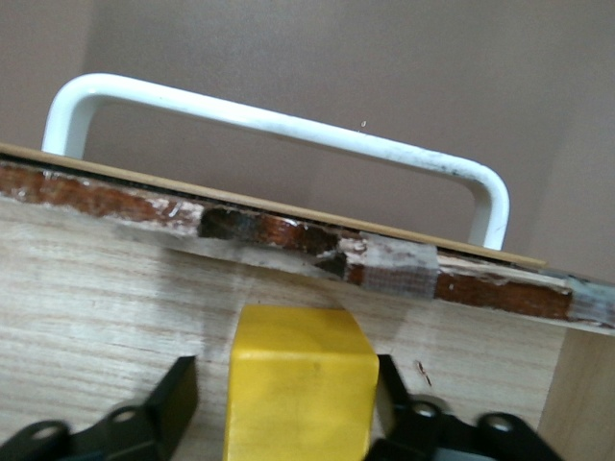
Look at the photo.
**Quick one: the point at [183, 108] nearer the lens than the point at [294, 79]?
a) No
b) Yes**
b) Yes

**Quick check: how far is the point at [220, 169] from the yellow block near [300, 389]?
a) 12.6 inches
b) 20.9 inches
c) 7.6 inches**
c) 7.6 inches

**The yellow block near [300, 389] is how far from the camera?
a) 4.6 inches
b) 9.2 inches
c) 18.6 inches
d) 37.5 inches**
a) 4.6 inches

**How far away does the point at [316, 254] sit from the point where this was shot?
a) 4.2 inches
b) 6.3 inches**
a) 4.2 inches

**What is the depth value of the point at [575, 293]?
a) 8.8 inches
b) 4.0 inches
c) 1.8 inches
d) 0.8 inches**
b) 4.0 inches

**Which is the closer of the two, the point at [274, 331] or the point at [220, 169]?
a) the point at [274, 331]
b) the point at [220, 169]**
a) the point at [274, 331]

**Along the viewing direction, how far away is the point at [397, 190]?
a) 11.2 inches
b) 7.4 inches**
a) 11.2 inches

